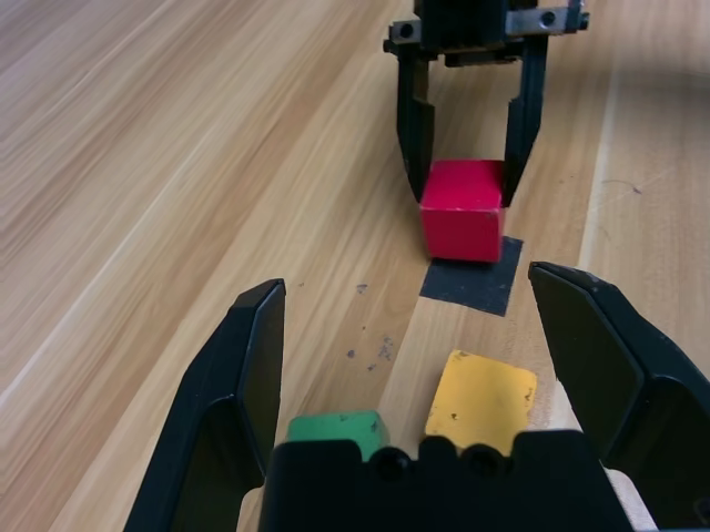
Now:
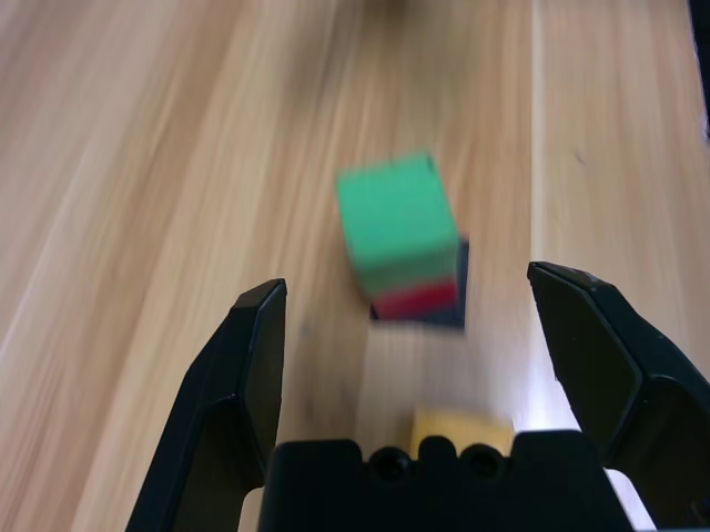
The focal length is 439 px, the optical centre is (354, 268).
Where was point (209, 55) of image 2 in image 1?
[327, 76]
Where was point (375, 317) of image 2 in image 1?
[427, 287]
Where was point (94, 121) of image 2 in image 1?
[225, 110]
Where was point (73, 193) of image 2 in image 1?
[195, 159]
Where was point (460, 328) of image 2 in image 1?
[503, 307]
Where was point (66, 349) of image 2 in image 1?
[158, 271]
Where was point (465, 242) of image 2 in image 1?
[518, 247]
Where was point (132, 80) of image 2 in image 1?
[262, 86]
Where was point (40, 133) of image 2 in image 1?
[181, 113]
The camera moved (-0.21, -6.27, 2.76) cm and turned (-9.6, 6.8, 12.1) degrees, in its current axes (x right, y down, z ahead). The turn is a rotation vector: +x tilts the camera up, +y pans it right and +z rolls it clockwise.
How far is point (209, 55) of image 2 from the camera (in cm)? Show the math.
Same point in image 1: (327, 76)
Lens distortion: small
With the camera's turn undone = (327, 76) rotated by (9.6, -6.8, -12.1) degrees = (216, -7)
Parallax in y = -7 − 55 = -62 px
Pixels from centre = -7 − 268 = -275 px
Depth = (focal length × move down − pixels from centre × move ahead) ÷ parallax = (439 × (-6.27) − (-275) × 2.76) ÷ (-62) = (-2752.53 − (-759)) ÷ (-62) = -1993.53 ÷ (-62) = 32.2 cm
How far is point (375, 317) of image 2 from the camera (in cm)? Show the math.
Same point in image 1: (427, 287)
Lens distortion: small
With the camera's turn undone = (427, 287) rotated by (9.6, -6.8, -12.1) degrees = (370, 204)
Parallax in y = 204 − 317 = -113 px
Pixels from centre = 204 − 268 = -64 px
Depth = (focal length × move down − pixels from centre × move ahead) ÷ parallax = (439 × (-6.27) − (-64) × 2.76) ÷ (-113) = (-2752.53 − (-176.64)) ÷ (-113) = -2575.89 ÷ (-113) = 22.8 cm
